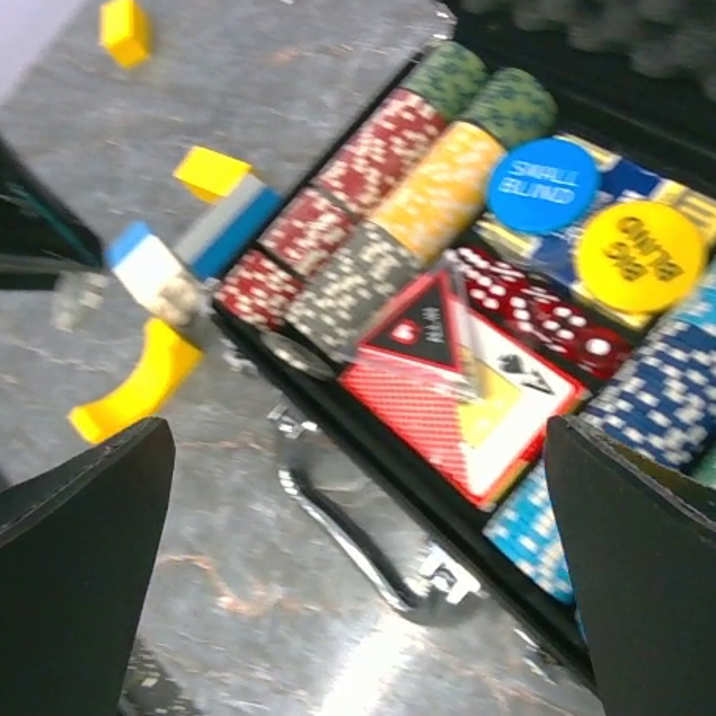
How far is the yellow block at x=170, y=357 from my fingertips? A rough figure will do. Reply in plain English.
Something like 0.25 meters.

